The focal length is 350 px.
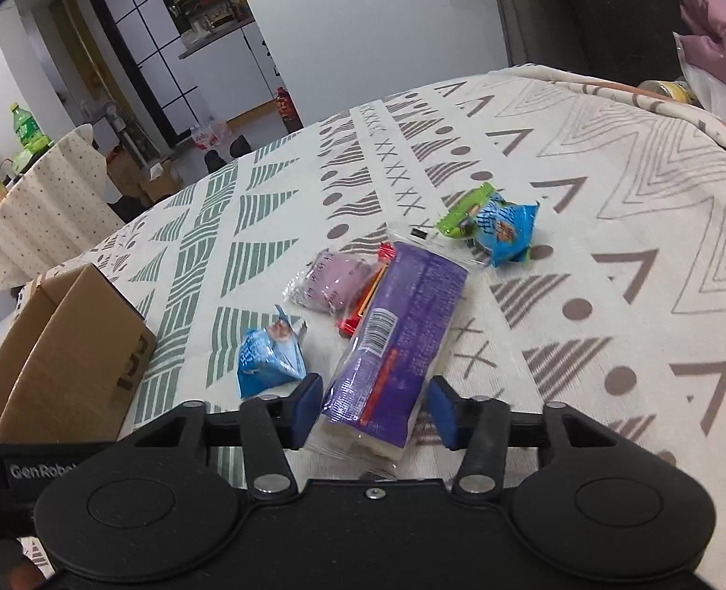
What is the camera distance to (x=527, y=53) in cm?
38.3

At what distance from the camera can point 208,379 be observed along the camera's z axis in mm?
218

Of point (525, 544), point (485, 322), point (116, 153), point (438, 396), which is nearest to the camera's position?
point (525, 544)

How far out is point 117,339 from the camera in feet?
0.74

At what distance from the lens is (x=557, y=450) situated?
6.1 centimetres

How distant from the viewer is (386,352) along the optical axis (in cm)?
14.0

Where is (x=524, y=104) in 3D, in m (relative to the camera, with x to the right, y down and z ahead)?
(0.163, -0.195, 0.289)

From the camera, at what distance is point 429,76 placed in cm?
120.7

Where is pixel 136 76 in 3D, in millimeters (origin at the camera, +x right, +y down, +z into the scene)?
(-2054, -1957, 2182)

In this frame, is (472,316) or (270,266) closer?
(472,316)

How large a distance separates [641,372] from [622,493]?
0.382 feet

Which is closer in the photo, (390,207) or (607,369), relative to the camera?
(607,369)

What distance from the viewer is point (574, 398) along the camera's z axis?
0.13m

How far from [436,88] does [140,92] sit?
128.51 inches

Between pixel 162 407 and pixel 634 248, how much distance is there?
33.3 cm

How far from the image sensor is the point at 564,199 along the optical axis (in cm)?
21.0

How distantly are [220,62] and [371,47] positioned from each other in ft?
5.03

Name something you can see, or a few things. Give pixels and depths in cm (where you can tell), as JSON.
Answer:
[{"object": "long purple plastic-wrapped snack pack", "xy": [397, 346], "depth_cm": 14.2}, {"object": "patterned cream tablecloth", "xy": [600, 253], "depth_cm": 17.5}, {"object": "brown cardboard box", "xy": [62, 360]}]
